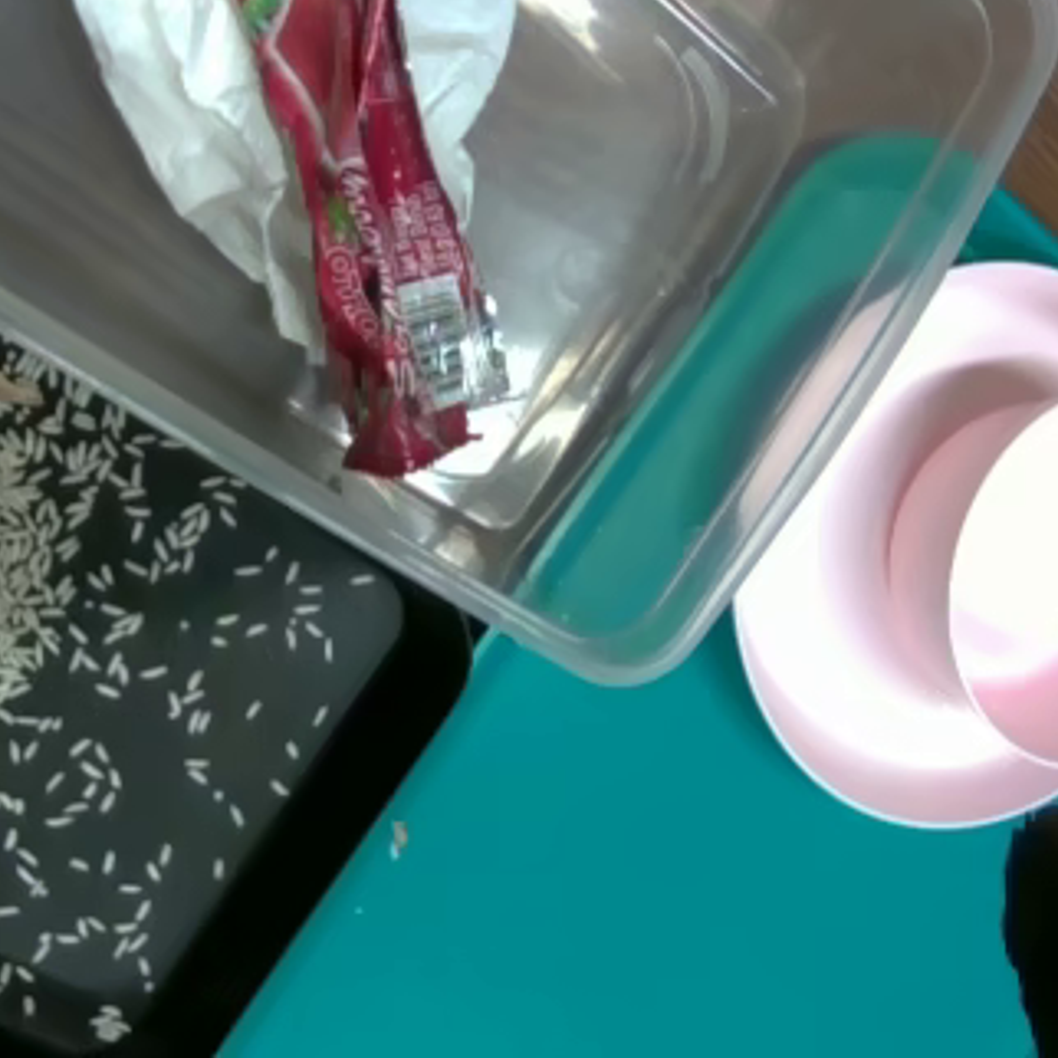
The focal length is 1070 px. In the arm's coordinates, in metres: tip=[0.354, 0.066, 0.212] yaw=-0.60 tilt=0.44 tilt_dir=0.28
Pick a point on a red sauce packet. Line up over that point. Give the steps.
Red sauce packet: pixel (372, 198)
Spot straight below the gripper: (279, 502)
Gap right in the image: about 0.020 m
Gap up in the image: about 0.079 m
Image right, in the arm's axes = (cos(yaw), sin(yaw)) = (cos(-0.60), sin(-0.60)) = (0.825, -0.565)
Image up, in the arm's axes = (-sin(yaw), cos(yaw)) = (0.565, 0.825)
Move = gap right * image right + gap up * image up = 0.020 * (0.825, -0.565) + 0.079 * (0.565, 0.825) = (0.061, 0.054) m
New position = tip + move = (0.354, 0.066) + (0.061, 0.054) = (0.415, 0.120) m
Length of the move = sqrt(0.061^2 + 0.054^2) = 0.081 m
Already lined up (within 0.02 m)? 0.081 >= 0.02, so no
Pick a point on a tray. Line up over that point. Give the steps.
Tray: pixel (635, 898)
Spot straight below the gripper: (279, 502)
Gap right in the image: about 0.112 m
Gap up in the image: about -0.135 m
Image right, in the arm's axes = (cos(yaw), sin(yaw)) = (cos(-0.60), sin(-0.60)) = (0.825, -0.565)
Image up, in the arm's axes = (-sin(yaw), cos(yaw)) = (0.565, 0.825)
Move = gap right * image right + gap up * image up = 0.112 * (0.825, -0.565) + (-0.135) * (0.565, 0.825) = (0.016, -0.175) m
New position = tip + move = (0.354, 0.066) + (0.016, -0.175) = (0.370, -0.109) m
Length of the move = sqrt(0.016^2 + (-0.175)^2) = 0.176 m
Already lined up (within 0.02 m)? 0.176 >= 0.02, so no
